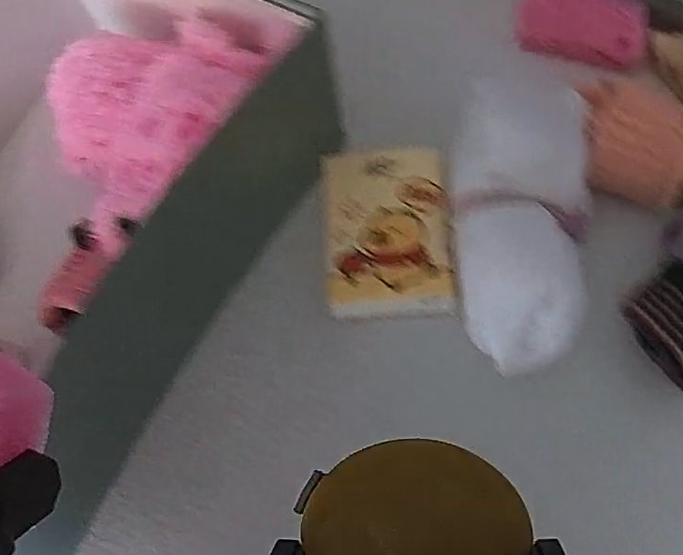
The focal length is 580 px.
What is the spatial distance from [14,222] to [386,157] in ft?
0.710

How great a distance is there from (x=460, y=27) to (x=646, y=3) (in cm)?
10.7

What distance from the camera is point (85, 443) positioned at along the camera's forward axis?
215 millimetres

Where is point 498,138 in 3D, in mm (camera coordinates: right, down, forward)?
(62, -59, 228)

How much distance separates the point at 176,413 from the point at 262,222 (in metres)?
0.096

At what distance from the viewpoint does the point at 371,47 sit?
12.02 inches

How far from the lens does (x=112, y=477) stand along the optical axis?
0.830 feet

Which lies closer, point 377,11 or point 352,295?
point 352,295

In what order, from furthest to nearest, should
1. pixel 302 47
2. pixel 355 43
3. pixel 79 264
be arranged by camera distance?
pixel 355 43 > pixel 79 264 > pixel 302 47

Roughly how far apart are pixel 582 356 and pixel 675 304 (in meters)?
0.052

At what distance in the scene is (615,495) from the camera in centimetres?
22.2

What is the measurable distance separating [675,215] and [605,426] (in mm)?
115

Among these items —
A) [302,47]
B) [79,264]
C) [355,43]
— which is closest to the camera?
[302,47]

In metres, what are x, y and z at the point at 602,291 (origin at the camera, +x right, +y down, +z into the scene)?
(0.120, 0.003, 0.250)

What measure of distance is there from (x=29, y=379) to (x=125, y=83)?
0.158 metres

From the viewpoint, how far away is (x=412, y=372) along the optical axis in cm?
25.1

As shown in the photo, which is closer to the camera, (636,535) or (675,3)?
(636,535)

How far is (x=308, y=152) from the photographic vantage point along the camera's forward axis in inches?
10.30

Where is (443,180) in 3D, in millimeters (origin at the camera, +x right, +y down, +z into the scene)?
(45, -46, 263)

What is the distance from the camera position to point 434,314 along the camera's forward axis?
0.843ft

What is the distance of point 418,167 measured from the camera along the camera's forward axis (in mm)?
260

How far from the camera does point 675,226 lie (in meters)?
0.222

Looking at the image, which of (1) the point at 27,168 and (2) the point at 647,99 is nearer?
(2) the point at 647,99
